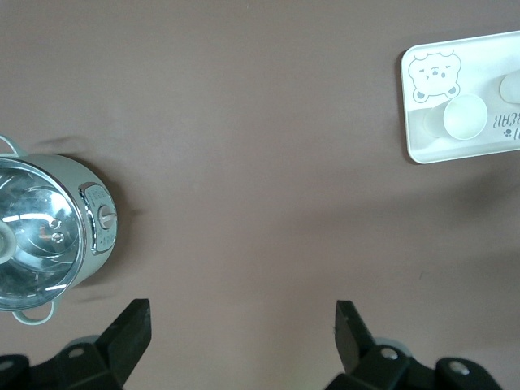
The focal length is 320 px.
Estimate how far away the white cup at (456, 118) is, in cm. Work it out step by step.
Physical span ≈ 7.0 cm
Opposite edges: (456, 97), (456, 138)
Apparent span = 138 - 97 = 41 px
Depth = focal length × physical span / apparent span = 320 × 7.0 / 41 = 54.6 cm
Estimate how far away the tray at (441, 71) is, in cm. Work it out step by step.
Physical span ≈ 22.2 cm
Opposite edges: (456, 40), (473, 156)
Apparent span = √((473 - 456)² + (156 - 40)²) = 117 px
Depth = focal length × physical span / apparent span = 320 × 22.2 / 117 = 60.7 cm
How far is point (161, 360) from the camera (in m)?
0.660
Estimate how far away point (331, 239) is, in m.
0.637
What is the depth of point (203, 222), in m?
0.624
